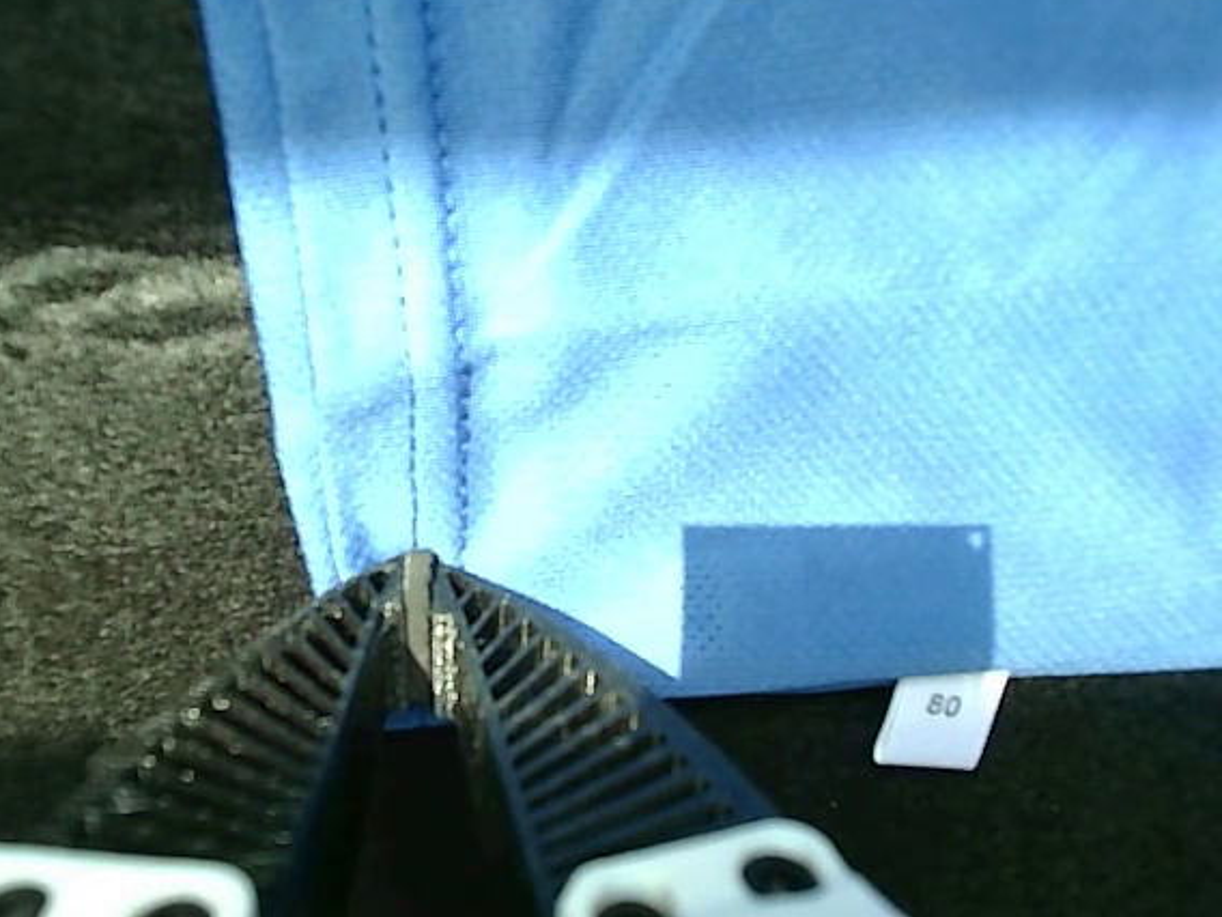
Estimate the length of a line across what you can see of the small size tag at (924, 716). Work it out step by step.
Physical span ≈ 1.6 cm
Opposite edges: (885, 714), (992, 721)
Apparent span = √((992 - 885)² + (721 - 714)²) = 107 px
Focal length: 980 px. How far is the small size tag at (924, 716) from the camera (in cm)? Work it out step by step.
Depth = focal length · physical span / apparent span = 980 · 1.6 / 107 = 14.7 cm
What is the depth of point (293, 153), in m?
0.121
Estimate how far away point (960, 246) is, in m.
0.127
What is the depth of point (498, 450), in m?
0.129
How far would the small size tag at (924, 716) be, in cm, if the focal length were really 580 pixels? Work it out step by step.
Depth = focal length · physical span / apparent span = 580 · 1.6 / 107 = 8.7 cm
